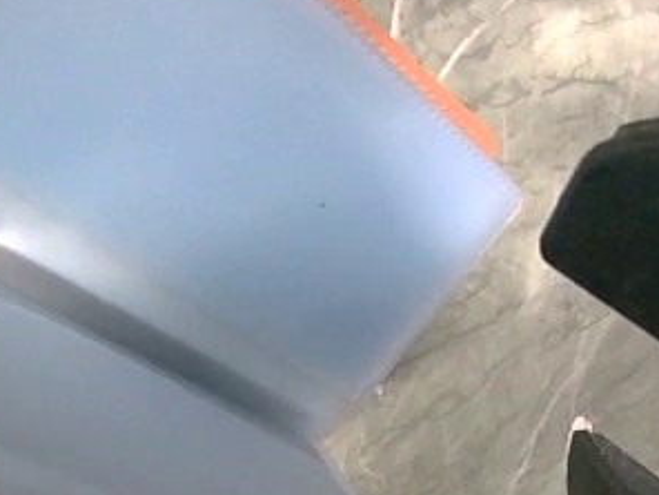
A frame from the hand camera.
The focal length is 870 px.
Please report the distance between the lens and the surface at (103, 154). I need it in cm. 14.0 centimetres
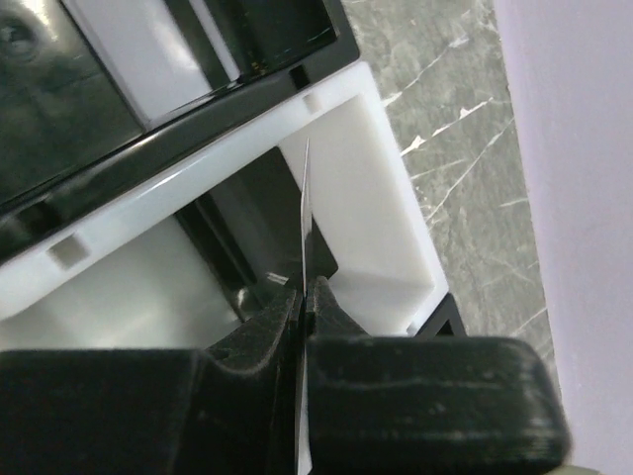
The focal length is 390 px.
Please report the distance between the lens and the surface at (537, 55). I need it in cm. 38.4 centimetres
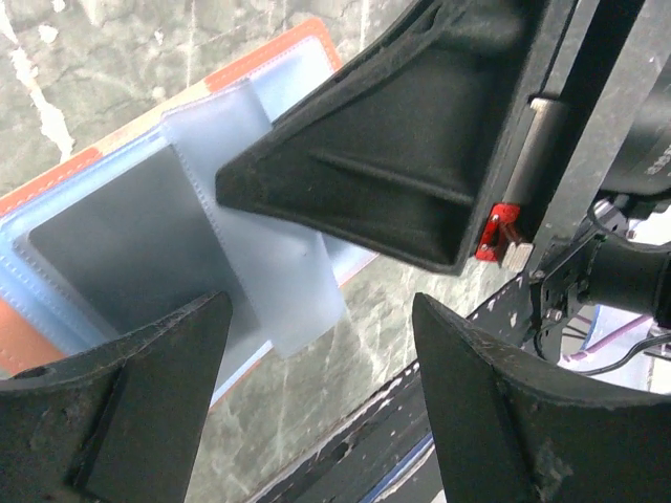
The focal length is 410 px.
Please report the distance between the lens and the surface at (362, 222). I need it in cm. 12.9 centimetres
